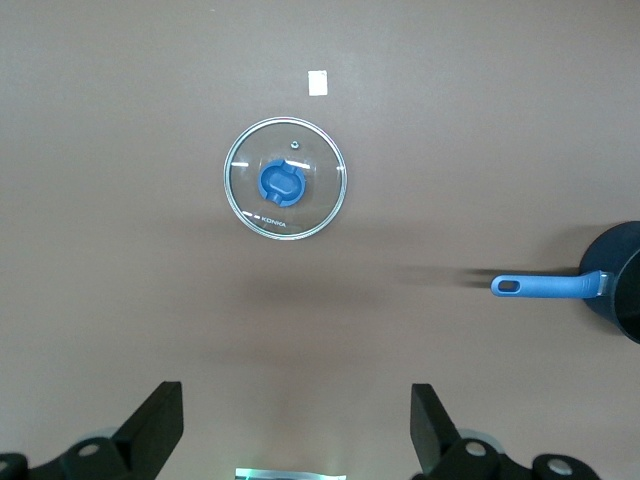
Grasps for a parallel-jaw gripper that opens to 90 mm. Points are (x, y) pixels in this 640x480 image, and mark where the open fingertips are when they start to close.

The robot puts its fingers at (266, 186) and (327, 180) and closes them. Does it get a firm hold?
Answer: No

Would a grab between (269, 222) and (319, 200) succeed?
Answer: No

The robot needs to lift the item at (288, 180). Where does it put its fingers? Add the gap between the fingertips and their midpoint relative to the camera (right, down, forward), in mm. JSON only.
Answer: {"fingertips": [[258, 160], [306, 200]], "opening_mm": 86, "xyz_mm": [-56, -87, 534]}

